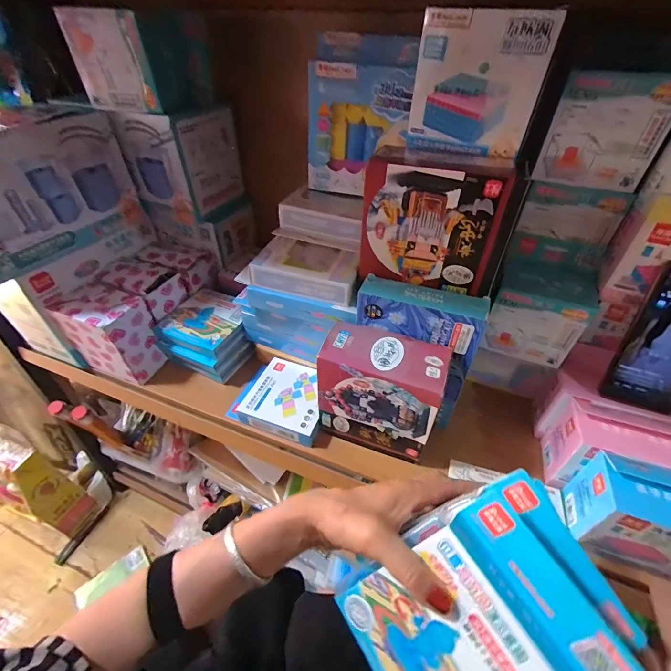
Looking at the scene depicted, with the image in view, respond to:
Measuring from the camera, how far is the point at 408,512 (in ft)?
0.886

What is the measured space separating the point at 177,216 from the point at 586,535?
733 millimetres

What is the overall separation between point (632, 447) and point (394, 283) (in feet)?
1.007

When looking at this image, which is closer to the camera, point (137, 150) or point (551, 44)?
point (551, 44)

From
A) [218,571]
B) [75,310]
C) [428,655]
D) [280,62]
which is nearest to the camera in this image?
[428,655]

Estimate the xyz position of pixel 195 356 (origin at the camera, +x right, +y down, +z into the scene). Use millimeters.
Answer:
(-211, 32, 518)

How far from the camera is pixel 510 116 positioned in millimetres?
345

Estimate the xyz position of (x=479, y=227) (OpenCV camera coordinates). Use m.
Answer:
(0.146, -0.109, 0.346)

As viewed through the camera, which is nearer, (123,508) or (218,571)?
(218,571)

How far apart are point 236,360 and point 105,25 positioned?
458 millimetres

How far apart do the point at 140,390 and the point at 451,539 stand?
0.505 metres

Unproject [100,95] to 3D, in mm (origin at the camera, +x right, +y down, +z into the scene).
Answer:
(-327, -333, 476)

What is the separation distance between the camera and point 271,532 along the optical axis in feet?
0.908

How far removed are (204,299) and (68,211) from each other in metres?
0.226

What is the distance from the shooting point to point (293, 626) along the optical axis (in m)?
0.440

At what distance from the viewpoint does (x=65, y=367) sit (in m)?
0.655

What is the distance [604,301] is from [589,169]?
14.8cm

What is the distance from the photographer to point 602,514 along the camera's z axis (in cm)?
33.5

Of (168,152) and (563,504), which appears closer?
(563,504)

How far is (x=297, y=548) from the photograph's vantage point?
0.284 metres

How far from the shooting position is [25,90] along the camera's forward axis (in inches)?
23.35

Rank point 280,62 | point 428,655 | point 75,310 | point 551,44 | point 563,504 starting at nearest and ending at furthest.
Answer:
1. point 428,655
2. point 551,44
3. point 563,504
4. point 75,310
5. point 280,62

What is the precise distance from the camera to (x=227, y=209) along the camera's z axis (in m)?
0.658
